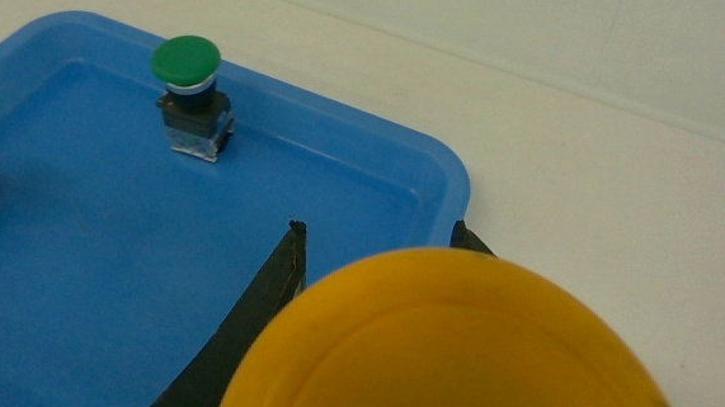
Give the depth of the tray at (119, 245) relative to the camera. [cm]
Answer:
I'd say 28.4 cm.
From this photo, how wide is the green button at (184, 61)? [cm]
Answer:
Best guess: 3.5 cm.
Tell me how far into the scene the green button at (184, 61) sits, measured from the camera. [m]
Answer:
It's about 0.276 m away.
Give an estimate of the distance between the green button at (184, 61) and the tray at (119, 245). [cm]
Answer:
Around 11.0 cm, point to point.
